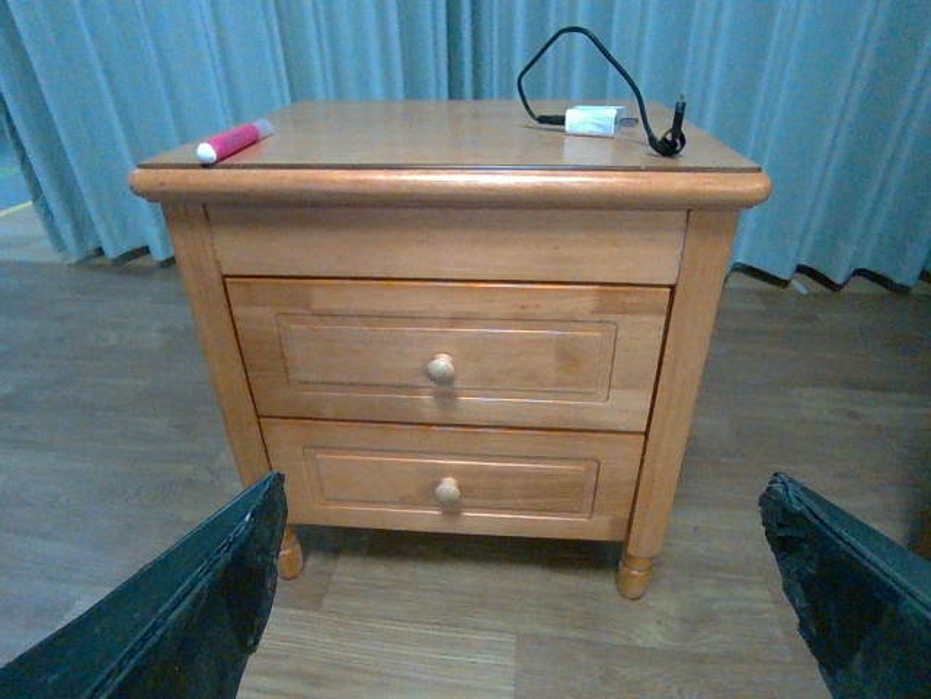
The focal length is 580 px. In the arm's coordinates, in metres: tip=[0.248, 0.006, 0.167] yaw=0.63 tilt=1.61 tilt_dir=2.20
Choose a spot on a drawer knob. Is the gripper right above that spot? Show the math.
Drawer knob: pixel (441, 370)
Going straight down, the gripper lands: below the picture
Offset right in the picture ≈ -0.036 m
Offset up in the picture ≈ 0.362 m
Picture right, in the arm's axes = (cos(yaw), sin(yaw)) = (cos(0.63), sin(0.63)) = (0.808, 0.589)
Picture up, in the arm's axes = (-sin(yaw), cos(yaw)) = (-0.589, 0.808)
Move = offset right · picture right + offset up · picture up = -0.036 · (0.808, 0.589) + 0.362 · (-0.589, 0.808) = (-0.242, 0.271) m
Target = tip + move = (0.248, 0.006) + (-0.242, 0.271) = (0.006, 0.277) m
Length of the move = √((-0.242)² + 0.271²) = 0.363 m
Lined up (within 0.02 m)? 0.363 ≥ 0.02, so no
